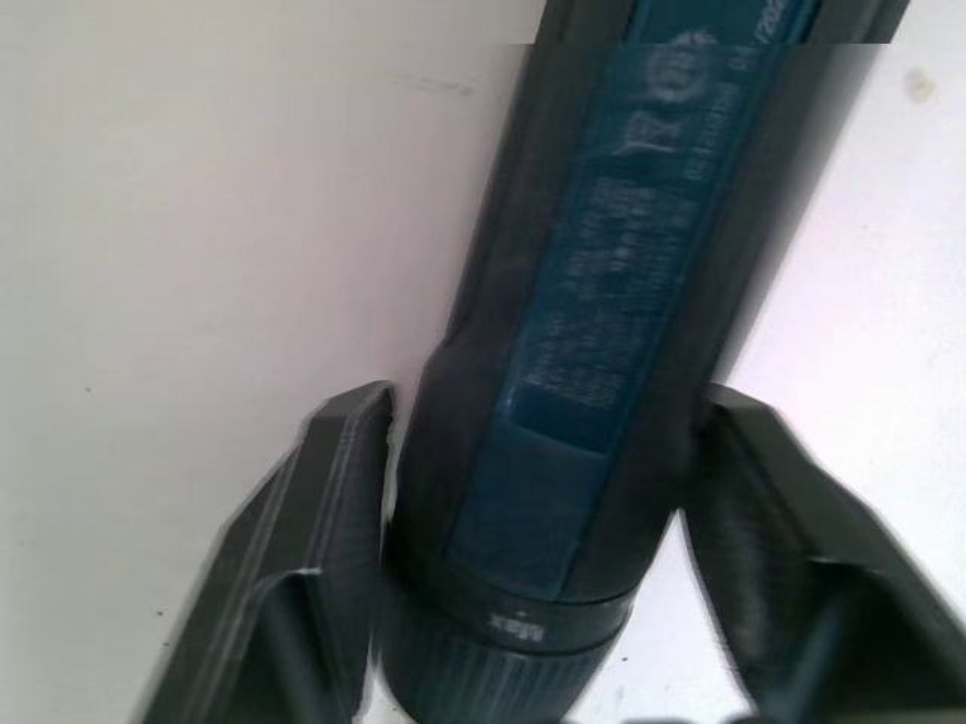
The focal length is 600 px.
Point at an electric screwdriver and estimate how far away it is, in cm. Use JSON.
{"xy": [628, 219], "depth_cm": 6.5}
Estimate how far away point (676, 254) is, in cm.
6.6
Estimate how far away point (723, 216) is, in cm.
6.6
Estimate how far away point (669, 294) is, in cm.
6.7
